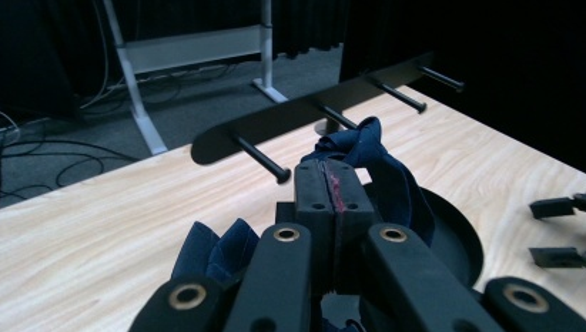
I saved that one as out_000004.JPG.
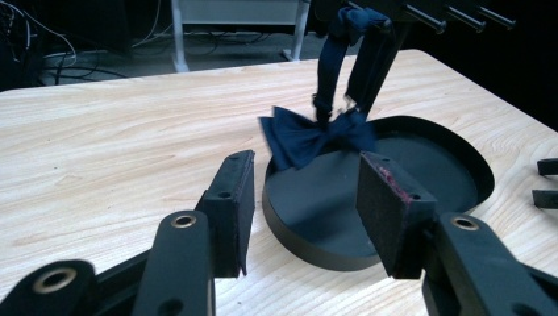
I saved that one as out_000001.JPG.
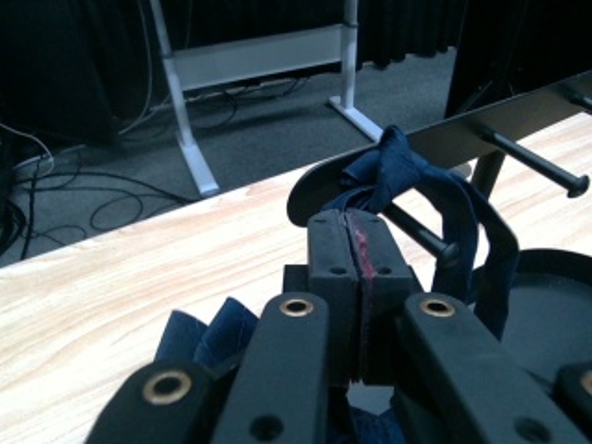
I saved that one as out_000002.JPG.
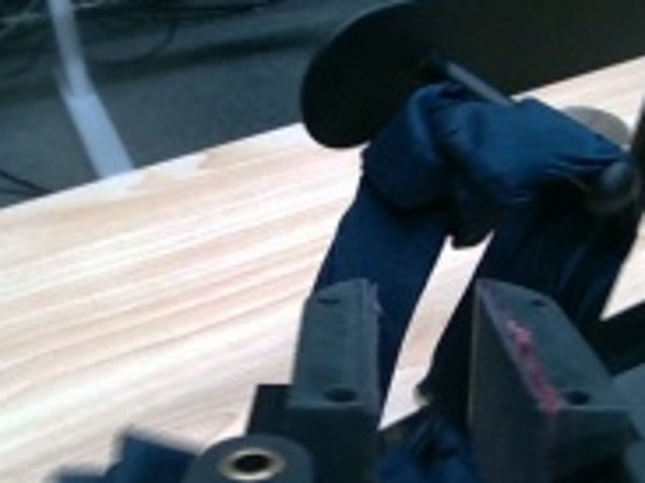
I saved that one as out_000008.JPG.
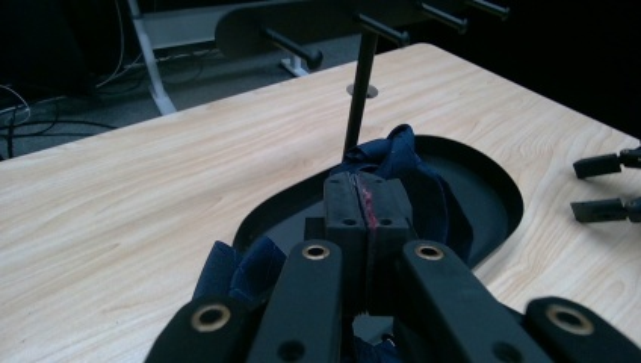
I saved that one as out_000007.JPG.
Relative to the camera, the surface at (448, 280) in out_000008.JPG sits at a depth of 0.4 m.
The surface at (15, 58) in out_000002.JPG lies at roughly 1.4 m from the camera.
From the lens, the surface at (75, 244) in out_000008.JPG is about 0.4 m away.
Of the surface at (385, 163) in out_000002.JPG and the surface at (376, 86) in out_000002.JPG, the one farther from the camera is the surface at (376, 86) in out_000002.JPG.
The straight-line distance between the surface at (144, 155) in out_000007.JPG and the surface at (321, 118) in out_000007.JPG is 0.2 m.
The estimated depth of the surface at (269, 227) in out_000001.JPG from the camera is 0.3 m.
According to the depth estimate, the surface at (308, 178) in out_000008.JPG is 0.4 m from the camera.
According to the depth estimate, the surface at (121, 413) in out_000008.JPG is 0.3 m from the camera.
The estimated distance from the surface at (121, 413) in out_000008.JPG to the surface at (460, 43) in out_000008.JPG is 0.2 m.
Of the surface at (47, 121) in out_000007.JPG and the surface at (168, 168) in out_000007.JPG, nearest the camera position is the surface at (168, 168) in out_000007.JPG.
